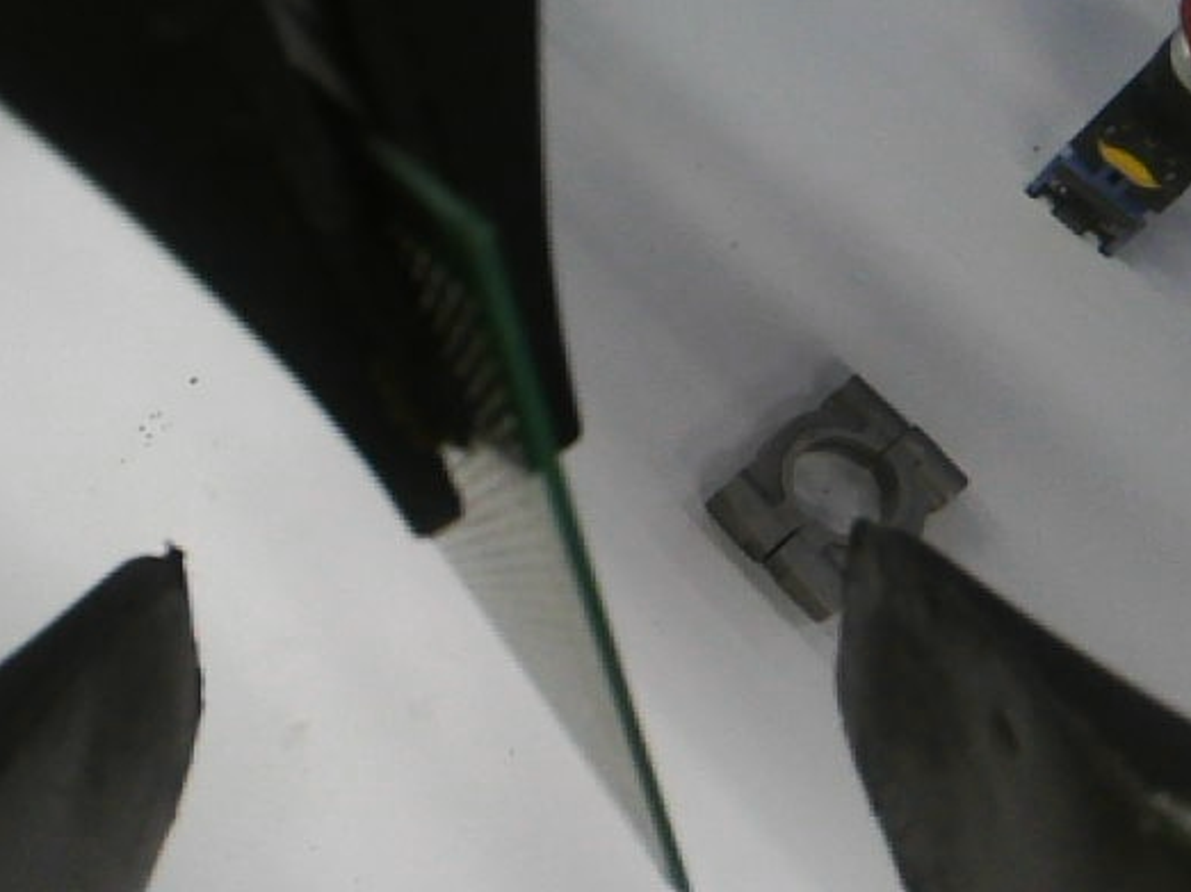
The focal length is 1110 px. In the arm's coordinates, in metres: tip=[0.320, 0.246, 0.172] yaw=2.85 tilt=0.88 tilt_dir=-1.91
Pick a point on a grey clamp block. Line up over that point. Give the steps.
Grey clamp block: at (856, 425)
Where the gripper would land: (520, 624)
Offset right in the image ≈ 0.092 m
Offset up in the image ≈ 0.080 m
Image right, in the arm's axes = (cos(yaw), sin(yaw)) = (cos(2.85), sin(2.85)) = (-0.958, 0.287)
Image up, in the arm's axes = (-sin(yaw), cos(yaw)) = (-0.287, -0.958)
Move = offset right × image right + offset up × image up = 0.092 × (-0.958, 0.287) + 0.080 × (-0.287, -0.958) = (-0.111, -0.050) m
New position = tip + move = (0.320, 0.246) + (-0.111, -0.050) = (0.209, 0.196) m
Distance to move = √((-0.111)² + (-0.050)²) = 0.122 m
Lined up before moving (within 0.02 m)? 0.122 ≥ 0.02, so no
